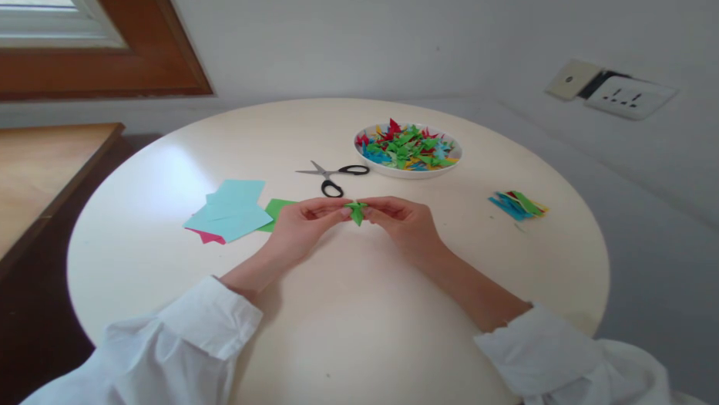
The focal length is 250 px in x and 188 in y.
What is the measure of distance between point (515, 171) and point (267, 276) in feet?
1.556

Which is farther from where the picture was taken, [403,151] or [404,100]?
[404,100]

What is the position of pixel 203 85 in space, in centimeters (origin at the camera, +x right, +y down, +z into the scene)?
(-38.0, -37.9, 55.6)

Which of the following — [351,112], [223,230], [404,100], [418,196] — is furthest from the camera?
[404,100]

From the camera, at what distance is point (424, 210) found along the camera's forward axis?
0.932 feet

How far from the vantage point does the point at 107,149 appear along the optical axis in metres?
0.493

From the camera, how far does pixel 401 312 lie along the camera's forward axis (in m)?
0.263

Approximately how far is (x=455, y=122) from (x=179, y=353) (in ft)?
2.278

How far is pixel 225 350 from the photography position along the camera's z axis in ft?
0.647

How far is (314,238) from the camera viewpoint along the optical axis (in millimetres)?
265

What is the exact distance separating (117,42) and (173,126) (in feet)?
0.748

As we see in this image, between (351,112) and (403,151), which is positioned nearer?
(403,151)

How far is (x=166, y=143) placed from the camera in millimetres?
464

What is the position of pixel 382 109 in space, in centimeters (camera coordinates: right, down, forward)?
(5.7, -31.0, 60.4)

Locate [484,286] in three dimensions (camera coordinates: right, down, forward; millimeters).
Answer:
(120, 108, 255)

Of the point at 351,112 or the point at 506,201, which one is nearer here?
the point at 506,201

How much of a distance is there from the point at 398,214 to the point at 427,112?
0.462 m

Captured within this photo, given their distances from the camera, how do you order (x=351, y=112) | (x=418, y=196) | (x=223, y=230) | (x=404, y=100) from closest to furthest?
1. (x=223, y=230)
2. (x=418, y=196)
3. (x=351, y=112)
4. (x=404, y=100)

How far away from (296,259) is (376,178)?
235 millimetres

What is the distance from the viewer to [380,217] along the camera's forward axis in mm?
277

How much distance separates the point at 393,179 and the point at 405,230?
187 millimetres

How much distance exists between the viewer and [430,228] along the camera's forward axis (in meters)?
0.278

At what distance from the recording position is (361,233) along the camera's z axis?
340 mm
